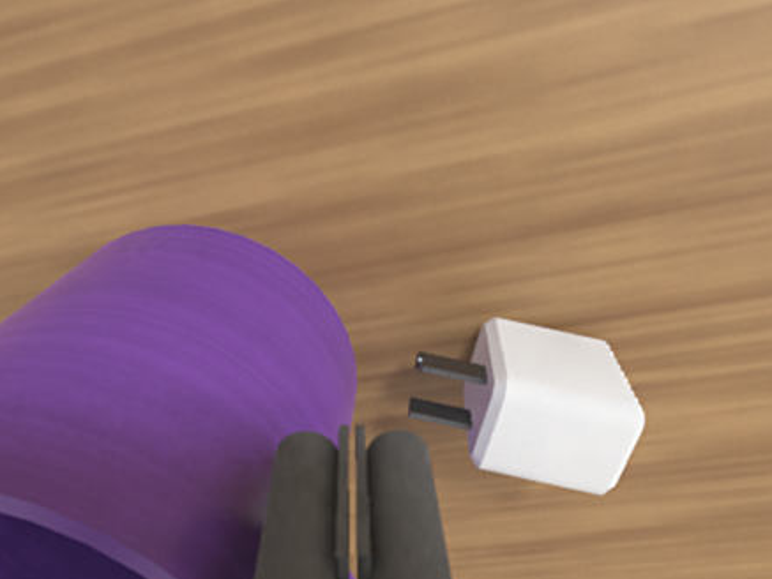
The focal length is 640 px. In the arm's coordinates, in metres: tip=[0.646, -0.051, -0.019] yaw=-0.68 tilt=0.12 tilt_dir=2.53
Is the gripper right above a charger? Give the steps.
Charger: at (539, 406)
Going straight down, the gripper lands at: (383, 285)
Offset right in the image ~ 0.035 m
Offset up in the image ~ -0.010 m
Image right, in the arm's axes = (cos(yaw), sin(yaw)) = (cos(-0.68), sin(-0.68)) = (0.778, -0.629)
Image up, in the arm's axes = (-sin(yaw), cos(yaw)) = (0.629, 0.778)
Move = offset right * image right + offset up * image up = 0.035 * (0.778, -0.629) + (-0.010) * (0.629, 0.778) = (0.021, -0.030) m
New position = tip + move = (0.646, -0.051) + (0.021, -0.030) = (0.667, -0.081) m
Length of the move = sqrt(0.021**2 + (-0.030)**2) = 0.037 m
Lined up (within 0.02 m)? 0.037 >= 0.02, so no
